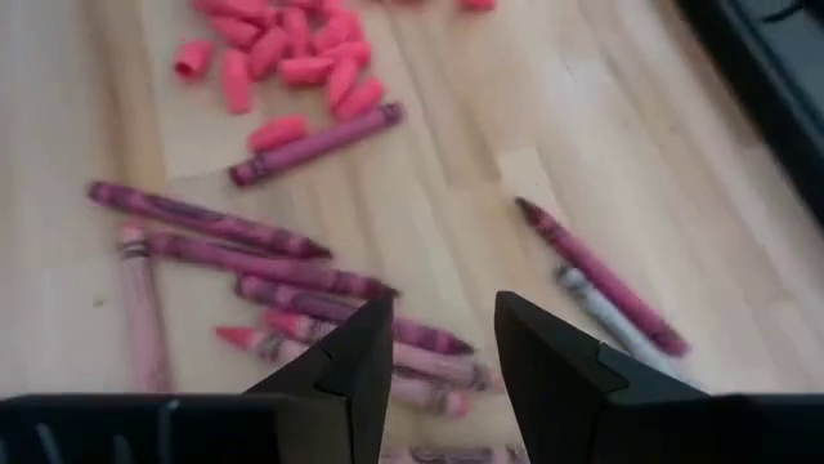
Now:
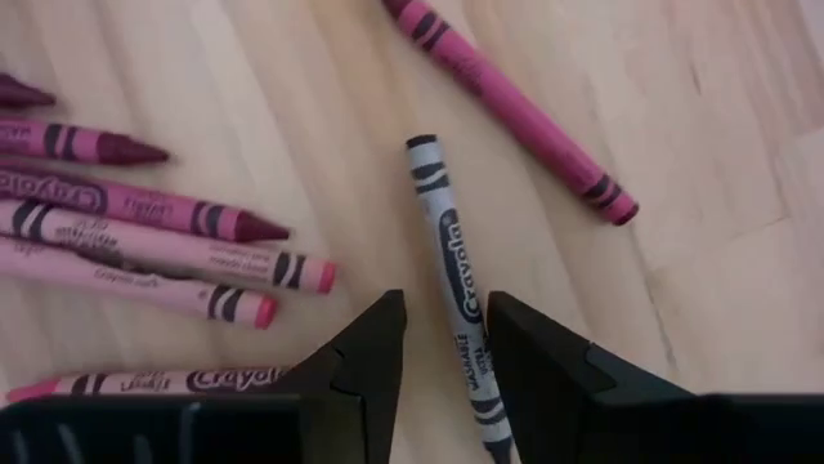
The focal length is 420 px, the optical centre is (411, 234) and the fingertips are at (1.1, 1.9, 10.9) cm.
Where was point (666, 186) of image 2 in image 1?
[709, 334]
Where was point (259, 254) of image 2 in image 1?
[461, 365]
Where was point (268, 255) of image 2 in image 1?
[466, 366]
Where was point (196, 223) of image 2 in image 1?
[421, 340]
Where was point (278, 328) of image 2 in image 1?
[470, 417]
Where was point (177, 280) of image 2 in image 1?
[409, 379]
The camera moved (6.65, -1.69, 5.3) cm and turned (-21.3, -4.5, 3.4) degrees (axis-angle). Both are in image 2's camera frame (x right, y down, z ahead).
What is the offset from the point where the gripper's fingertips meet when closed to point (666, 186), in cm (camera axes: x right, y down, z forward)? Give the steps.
Same point in image 1: (709, 334)
Lens distortion: small
With the camera's turn undone = (709, 334) rotated by (21.3, 4.5, -3.4) degrees = (759, 157)
Disparity in x = 759 - 666 = 93 px
Pixels from centre = 759 - 411 = 348 px
Depth = (focal length * move right - pixels from centre * move ahead) / disparity = (420 * 6.65 - 348 * 5.3) / 93 = (2793 - 1844.4) / 93 = 948.6 / 93 = 10.2 cm
Right of the camera = (x - centre x) * depth / focal length = (666 - 411) * 10.2 / 420 = 6.2 cm
Down from the camera = (y - centre y) * depth / focal length = (186 - 234) * 10.2 / 420 = -1.2 cm
Offset = (right, down, depth) - fingertips = (6.2, -1.2, 10.2) - (1.1, 1.9, 10.9) = (5.1, -3.1, -0.7) cm
Between the fingers? no
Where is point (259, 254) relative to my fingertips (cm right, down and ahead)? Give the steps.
Same point in image 1: (461, 365)
Lens distortion: small
With the camera's turn undone = (461, 365) rotated by (21.3, 4.5, -3.4) degrees = (495, 201)
Disparity in x = 495 - 259 = 236 px
Pixels from centre = 495 - 411 = 84 px
Depth = (focal length * move right - pixels from centre * move ahead) / disparity = (420 * 6.65 - 84 * 5.3) / 236 = (2793 - 445.2) / 236 = 2347.8 / 236 = 9.9 cm
Right of the camera = (x - centre x) * depth / focal length = (259 - 411) * 9.9 / 420 = -3.6 cm
Down from the camera = (y - centre y) * depth / focal length = (254 - 234) * 9.9 / 420 = 0.5 cm
Offset = (right, down, depth) - fingertips = (-3.6, 0.5, 9.9) - (1.1, 1.9, 10.9) = (-4.7, -1.4, -1.0) cm
Between the fingers? maybe
